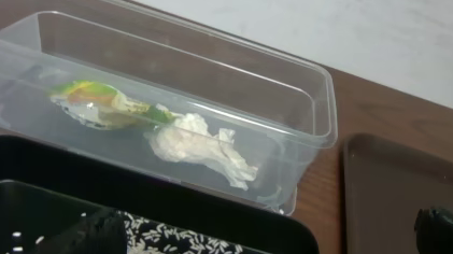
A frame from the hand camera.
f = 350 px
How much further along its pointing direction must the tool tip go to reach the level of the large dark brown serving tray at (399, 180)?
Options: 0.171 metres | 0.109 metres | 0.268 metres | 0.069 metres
0.268 metres
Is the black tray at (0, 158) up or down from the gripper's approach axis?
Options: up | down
down
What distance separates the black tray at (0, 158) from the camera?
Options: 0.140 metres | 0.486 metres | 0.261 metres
0.261 metres
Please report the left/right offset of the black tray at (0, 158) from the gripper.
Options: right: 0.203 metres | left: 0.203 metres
left: 0.203 metres
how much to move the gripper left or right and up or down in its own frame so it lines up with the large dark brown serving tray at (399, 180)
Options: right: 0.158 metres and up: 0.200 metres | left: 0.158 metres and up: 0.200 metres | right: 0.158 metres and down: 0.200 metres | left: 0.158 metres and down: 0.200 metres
right: 0.158 metres and down: 0.200 metres
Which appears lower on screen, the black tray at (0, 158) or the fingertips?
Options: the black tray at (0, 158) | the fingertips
the fingertips
